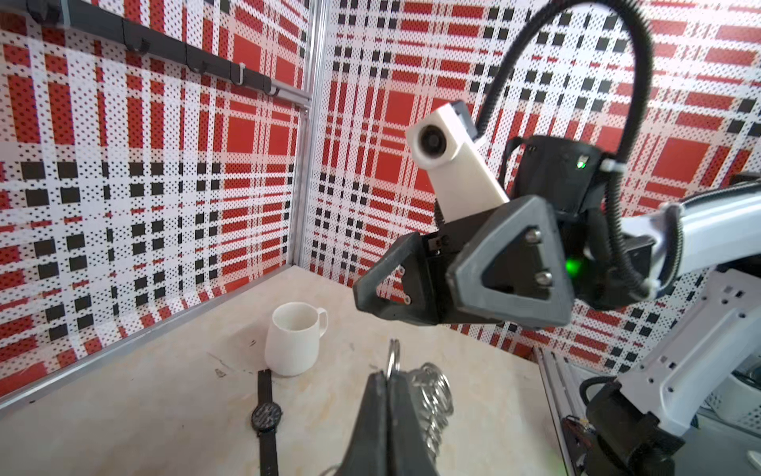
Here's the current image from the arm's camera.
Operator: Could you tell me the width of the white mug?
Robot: roughly 3.5 in
